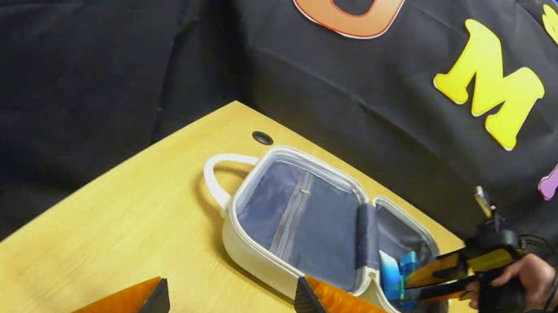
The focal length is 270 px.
Operator: camera-to-point [226, 164] minus camera-to-point [266, 307] in metres? Roughly is fine.
Robot: About 0.19 meters.
Operator: Between point [75, 140] and point [330, 198], which is at greater depth?
Robot: Point [75, 140].
Operator: Tell me if point [386, 249] is nearer to the camera than 0.9 meters.
Robot: Yes.
Operator: What's the z-distance of point [207, 77] from the camera in metres? Roughly is fine.
Robot: About 0.70 meters.
Operator: What depth does the camera see point [25, 121] at in metres? Roughly is fine.
Robot: About 0.44 meters.
